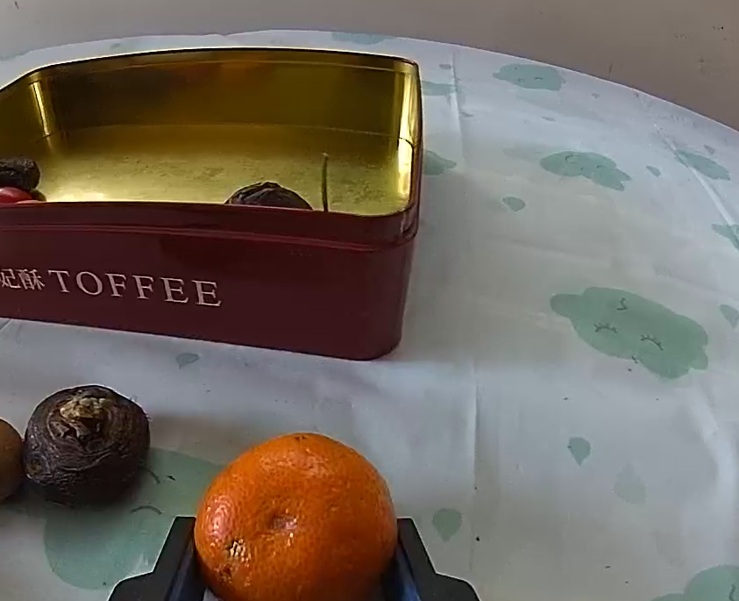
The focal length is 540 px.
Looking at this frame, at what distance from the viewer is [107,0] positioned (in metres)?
0.589

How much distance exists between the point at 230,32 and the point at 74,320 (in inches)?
22.33

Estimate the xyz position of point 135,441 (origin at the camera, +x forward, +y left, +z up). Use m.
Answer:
(0.125, 0.060, -0.035)

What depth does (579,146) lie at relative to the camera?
33.5 centimetres

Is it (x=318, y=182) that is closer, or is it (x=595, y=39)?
(x=318, y=182)

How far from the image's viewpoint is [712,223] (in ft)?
0.945

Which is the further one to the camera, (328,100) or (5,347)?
(328,100)

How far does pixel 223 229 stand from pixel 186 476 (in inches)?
2.68

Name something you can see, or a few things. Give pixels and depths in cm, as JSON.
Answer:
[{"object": "red tin", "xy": [156, 292], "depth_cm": 15.9}, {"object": "worktop", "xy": [603, 468], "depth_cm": 14.7}]

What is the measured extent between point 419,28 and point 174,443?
1.933ft

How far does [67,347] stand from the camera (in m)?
0.164

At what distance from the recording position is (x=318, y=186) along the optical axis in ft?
0.835

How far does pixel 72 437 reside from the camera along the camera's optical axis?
0.381 ft

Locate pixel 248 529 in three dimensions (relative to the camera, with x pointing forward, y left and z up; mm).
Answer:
(91, 22, -42)

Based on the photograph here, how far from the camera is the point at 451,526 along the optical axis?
0.423ft

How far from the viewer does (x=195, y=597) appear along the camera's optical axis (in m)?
0.089

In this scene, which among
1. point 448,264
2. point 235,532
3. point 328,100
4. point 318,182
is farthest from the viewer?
point 328,100

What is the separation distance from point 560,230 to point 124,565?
22.6 centimetres
